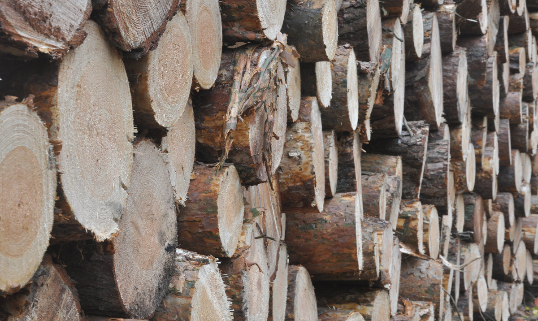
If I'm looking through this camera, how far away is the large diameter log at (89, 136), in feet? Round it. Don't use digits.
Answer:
four feet
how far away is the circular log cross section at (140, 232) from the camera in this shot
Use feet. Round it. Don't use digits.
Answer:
five feet
